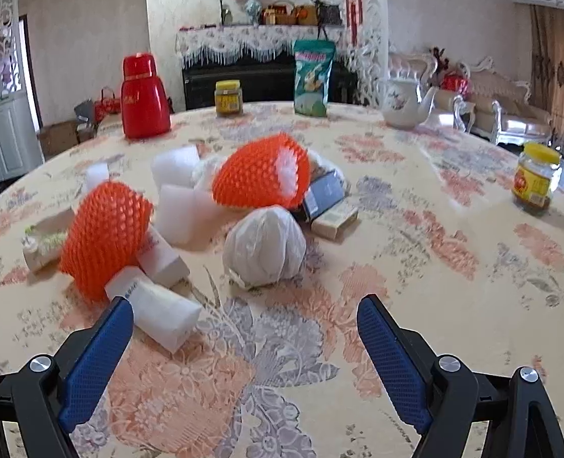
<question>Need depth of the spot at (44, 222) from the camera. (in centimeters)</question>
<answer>27.8 cm</answer>
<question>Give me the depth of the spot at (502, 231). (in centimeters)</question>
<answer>36.0 cm</answer>
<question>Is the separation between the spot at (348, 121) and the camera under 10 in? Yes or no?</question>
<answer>no</answer>
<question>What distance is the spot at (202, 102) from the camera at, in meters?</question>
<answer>2.214 m</answer>
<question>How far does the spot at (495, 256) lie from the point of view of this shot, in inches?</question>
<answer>12.4 in</answer>
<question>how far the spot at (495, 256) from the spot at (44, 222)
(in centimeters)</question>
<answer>53.7 cm</answer>
